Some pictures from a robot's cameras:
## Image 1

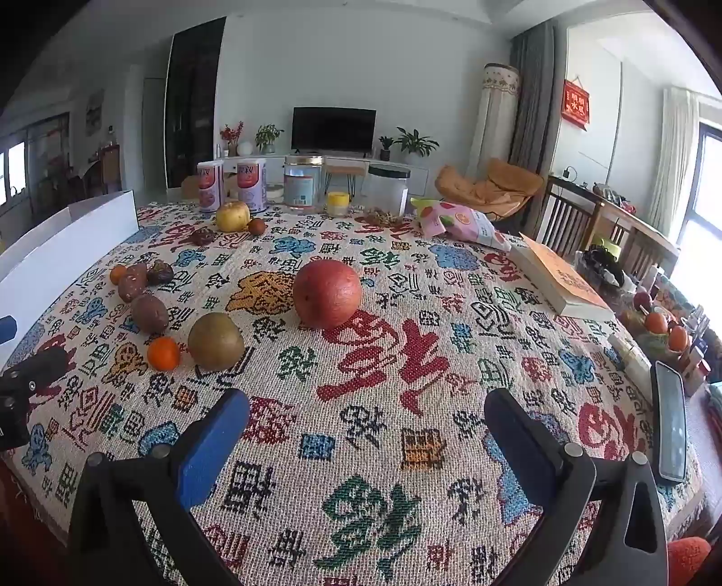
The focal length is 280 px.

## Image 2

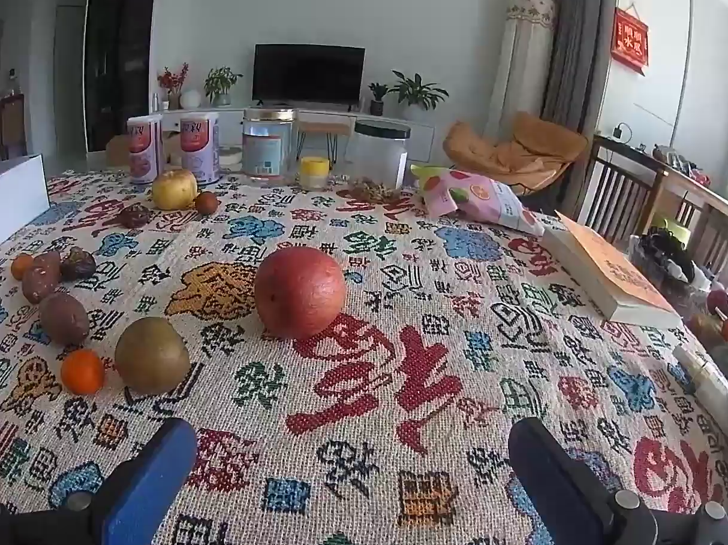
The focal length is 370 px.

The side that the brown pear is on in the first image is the left.
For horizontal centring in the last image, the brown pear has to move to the right.
